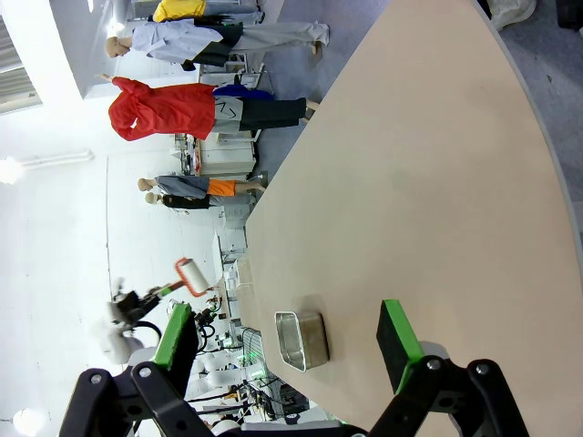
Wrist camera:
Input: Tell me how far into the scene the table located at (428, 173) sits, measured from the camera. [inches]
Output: The camera is 13.1 in from the table located at (428, 173).
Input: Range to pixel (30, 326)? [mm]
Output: It's 3962 mm away.
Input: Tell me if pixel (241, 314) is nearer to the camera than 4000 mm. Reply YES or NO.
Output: YES
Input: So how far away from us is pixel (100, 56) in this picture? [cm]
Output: Roughly 403.3 cm from the viewpoint.
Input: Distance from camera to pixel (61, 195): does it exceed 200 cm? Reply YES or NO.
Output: YES
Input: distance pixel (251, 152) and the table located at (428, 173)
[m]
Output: I get 4.332 m.
